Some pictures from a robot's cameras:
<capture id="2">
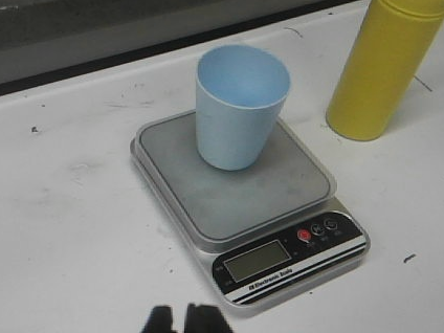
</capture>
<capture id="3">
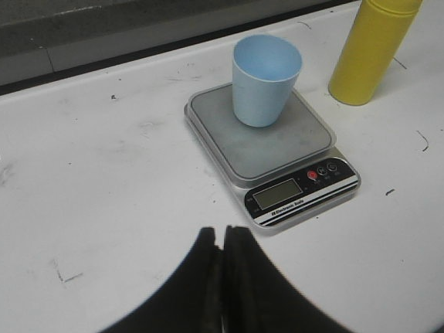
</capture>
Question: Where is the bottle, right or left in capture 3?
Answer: right

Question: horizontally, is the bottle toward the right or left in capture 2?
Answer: right

